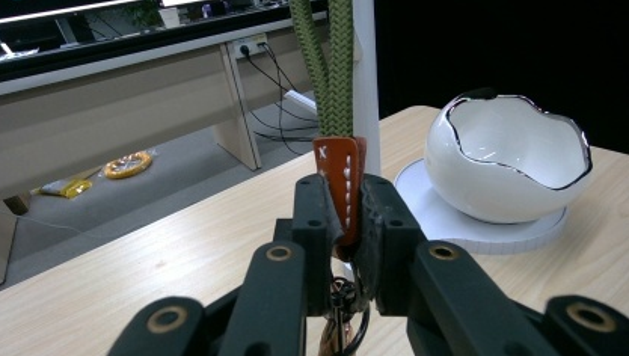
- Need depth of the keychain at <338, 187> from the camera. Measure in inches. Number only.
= 4
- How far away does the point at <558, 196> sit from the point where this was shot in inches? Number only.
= 10
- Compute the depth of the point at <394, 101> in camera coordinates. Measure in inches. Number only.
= 45
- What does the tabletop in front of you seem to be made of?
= The tabletop seems to be made of light-coloured wood or a wood-look laminate.
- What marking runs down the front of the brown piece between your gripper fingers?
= A line of white stitching
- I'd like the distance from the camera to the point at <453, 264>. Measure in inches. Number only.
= 3
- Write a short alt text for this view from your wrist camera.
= A dark robotic gripper holds a cord with a brown leather piece over a table, with a shiny white bowl to the right.
